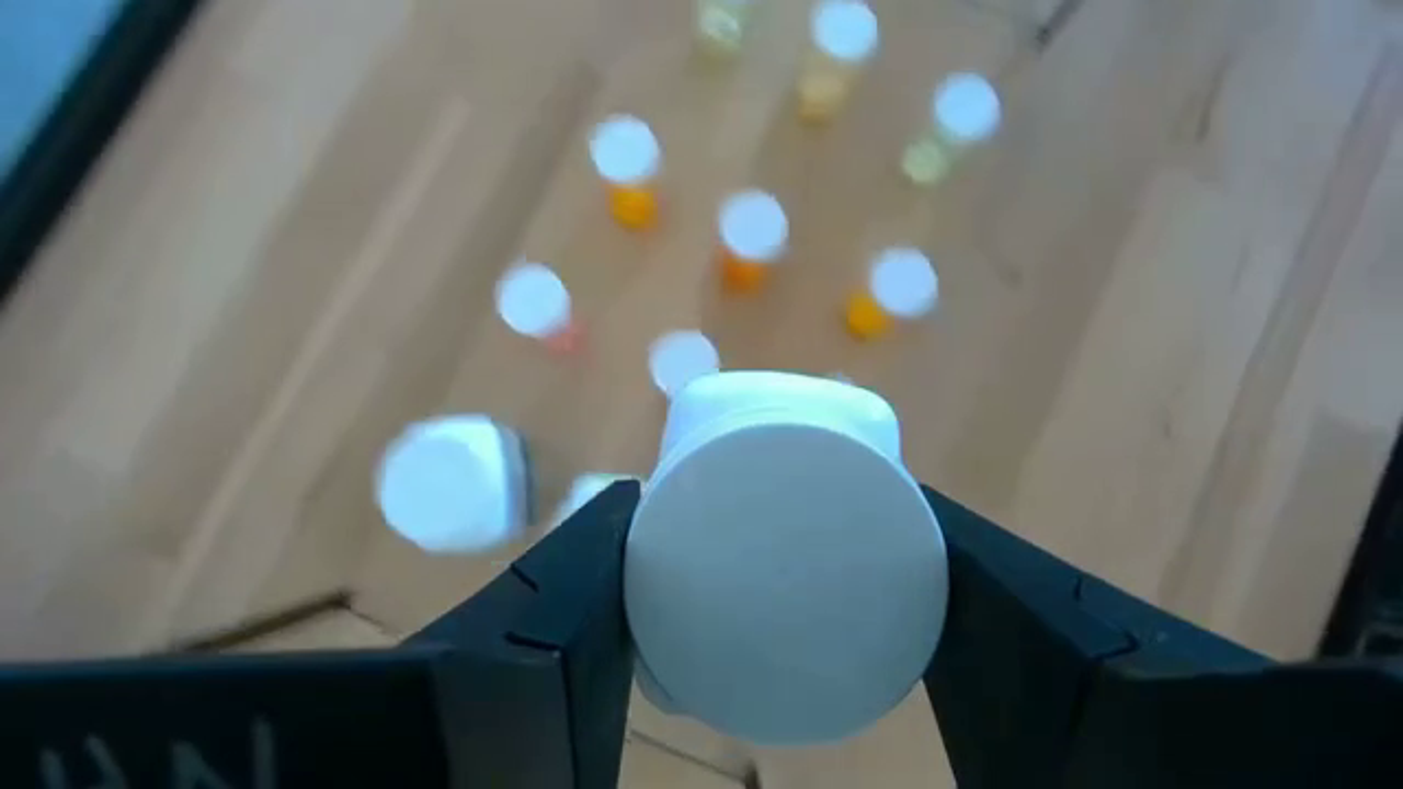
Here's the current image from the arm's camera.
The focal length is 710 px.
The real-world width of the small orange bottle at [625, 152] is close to 2.3 centimetres.
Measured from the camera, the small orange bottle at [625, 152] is 28.7 centimetres away.
